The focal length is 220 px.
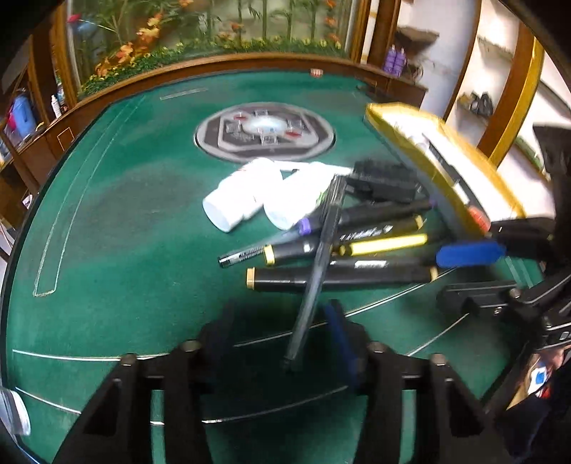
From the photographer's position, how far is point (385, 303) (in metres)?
0.145

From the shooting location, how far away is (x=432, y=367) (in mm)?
60

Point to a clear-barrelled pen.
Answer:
(318, 264)

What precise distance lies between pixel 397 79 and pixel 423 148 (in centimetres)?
134.0

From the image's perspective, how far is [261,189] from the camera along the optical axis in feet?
0.524

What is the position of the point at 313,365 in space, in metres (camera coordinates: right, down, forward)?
(0.019, 0.073, 0.119)

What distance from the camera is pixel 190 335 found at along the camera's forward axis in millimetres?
123

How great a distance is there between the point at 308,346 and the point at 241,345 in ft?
0.138

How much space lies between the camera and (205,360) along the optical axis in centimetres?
7.5

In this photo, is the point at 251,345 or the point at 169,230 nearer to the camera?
the point at 251,345

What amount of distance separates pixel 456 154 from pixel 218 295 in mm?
445

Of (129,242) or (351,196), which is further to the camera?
(351,196)

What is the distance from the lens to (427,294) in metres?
0.149

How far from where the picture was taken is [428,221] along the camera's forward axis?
0.642 ft

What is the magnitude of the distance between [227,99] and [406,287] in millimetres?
419

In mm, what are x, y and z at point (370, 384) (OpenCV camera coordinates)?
(32, 50, 63)

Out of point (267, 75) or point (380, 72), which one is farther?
point (380, 72)

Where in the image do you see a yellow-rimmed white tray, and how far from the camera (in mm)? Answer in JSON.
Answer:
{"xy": [446, 167], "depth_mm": 251}

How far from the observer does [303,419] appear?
99mm

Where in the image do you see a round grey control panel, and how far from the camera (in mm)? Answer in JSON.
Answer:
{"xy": [264, 133], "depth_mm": 260}

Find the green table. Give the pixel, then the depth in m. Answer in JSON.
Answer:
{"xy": [125, 231], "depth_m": 0.163}
